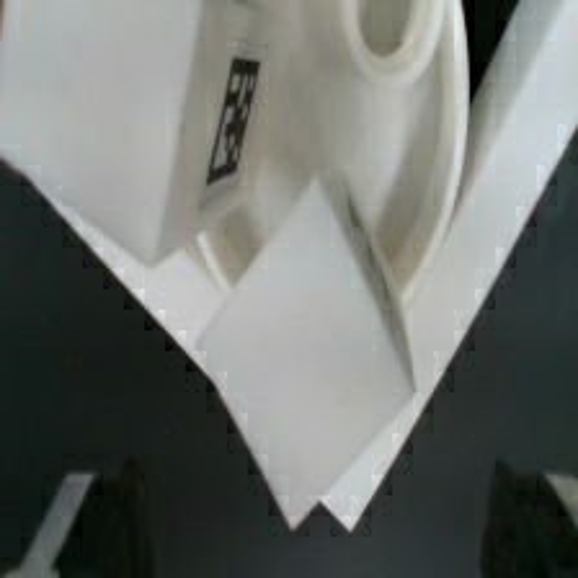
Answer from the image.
- farthest of the spot at pixel (295, 421) and the spot at pixel (545, 427): the spot at pixel (545, 427)
- estimated 3D distance, the spot at pixel (545, 427) to the spot at pixel (220, 458): 6.1 inches
- spatial distance the spot at pixel (295, 421) to the spot at pixel (236, 150): 2.0 inches
- the spot at pixel (543, 174) z distance from camera: 5.5 inches
- depth to the spot at pixel (427, 519): 8.1 inches
- camera range to the spot at pixel (236, 150): 4.7 inches
